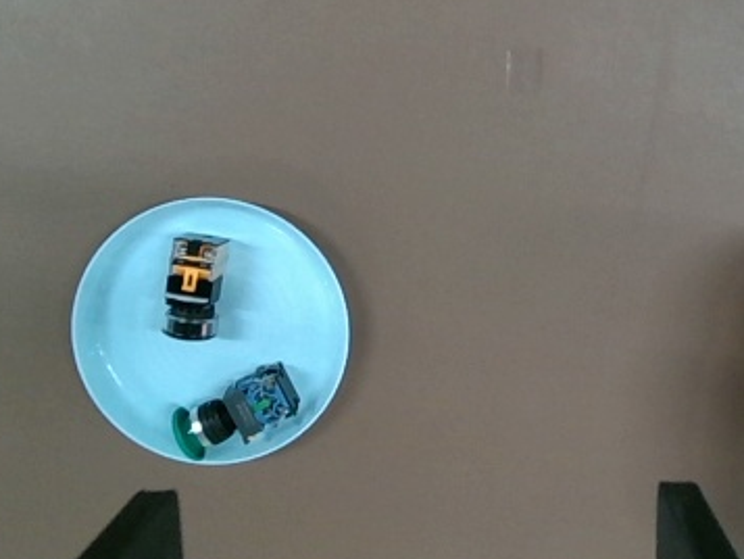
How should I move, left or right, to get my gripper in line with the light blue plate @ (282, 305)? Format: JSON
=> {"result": "left"}
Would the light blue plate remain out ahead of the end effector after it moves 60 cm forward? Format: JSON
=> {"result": false}
